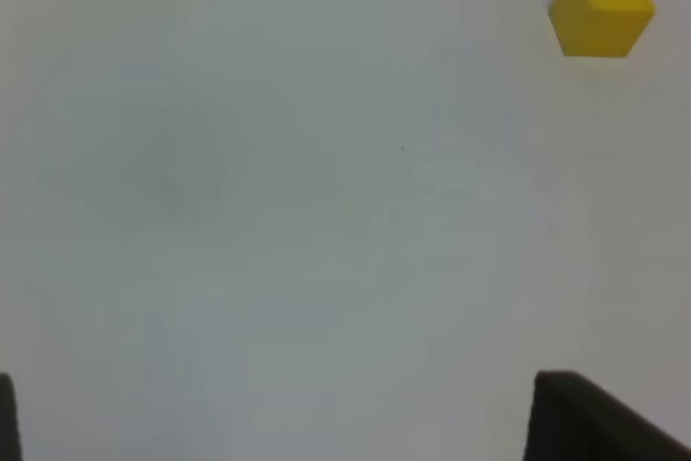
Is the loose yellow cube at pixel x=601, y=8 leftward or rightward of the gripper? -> right
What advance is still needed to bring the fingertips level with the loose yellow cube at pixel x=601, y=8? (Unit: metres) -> 0.377
